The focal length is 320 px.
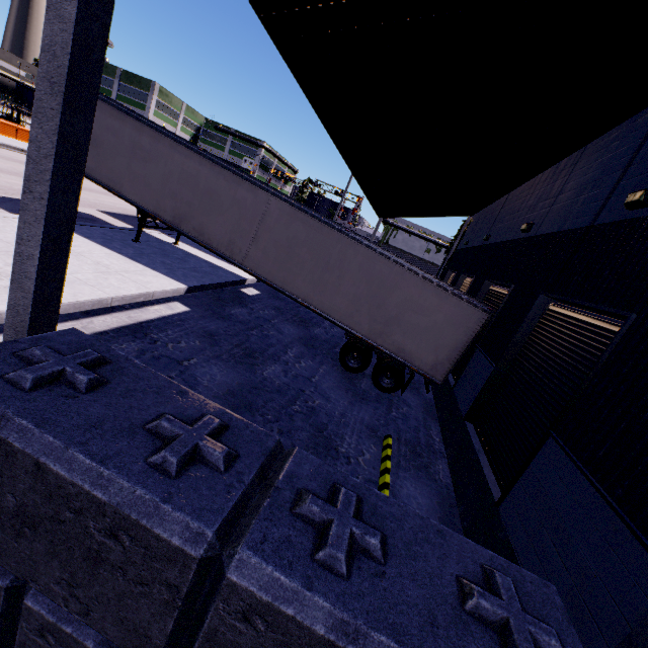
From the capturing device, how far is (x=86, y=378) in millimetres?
2039

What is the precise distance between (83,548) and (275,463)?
1.06m

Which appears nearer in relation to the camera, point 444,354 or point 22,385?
point 22,385

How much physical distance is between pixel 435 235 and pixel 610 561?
229 feet

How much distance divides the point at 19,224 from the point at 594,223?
8.74 meters

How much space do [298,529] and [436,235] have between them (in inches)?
2820

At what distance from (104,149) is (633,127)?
1496 cm

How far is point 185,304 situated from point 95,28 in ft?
26.5

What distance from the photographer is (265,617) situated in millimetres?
1442

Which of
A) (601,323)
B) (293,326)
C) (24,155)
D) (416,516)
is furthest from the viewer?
(24,155)

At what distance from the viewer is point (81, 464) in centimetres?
160

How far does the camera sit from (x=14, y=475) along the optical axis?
65.2 inches

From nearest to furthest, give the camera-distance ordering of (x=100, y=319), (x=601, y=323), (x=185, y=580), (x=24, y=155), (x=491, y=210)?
1. (x=185, y=580)
2. (x=601, y=323)
3. (x=100, y=319)
4. (x=491, y=210)
5. (x=24, y=155)

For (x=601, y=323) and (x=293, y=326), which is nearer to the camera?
(x=601, y=323)

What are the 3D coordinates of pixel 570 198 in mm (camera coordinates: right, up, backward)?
(6117, 3103, -8039)

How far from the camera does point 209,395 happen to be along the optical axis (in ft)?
21.5

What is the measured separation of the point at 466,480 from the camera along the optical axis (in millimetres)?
6629

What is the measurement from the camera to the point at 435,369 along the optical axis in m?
10.1

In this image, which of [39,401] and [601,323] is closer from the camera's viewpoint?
[39,401]

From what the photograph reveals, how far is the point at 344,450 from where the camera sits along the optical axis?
7.00 m

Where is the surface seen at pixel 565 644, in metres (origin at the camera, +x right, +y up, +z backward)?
(1.28, -1.70, -1.71)

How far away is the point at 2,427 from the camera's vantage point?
1639 mm

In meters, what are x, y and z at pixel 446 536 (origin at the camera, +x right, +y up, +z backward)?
(0.79, -1.37, -2.09)
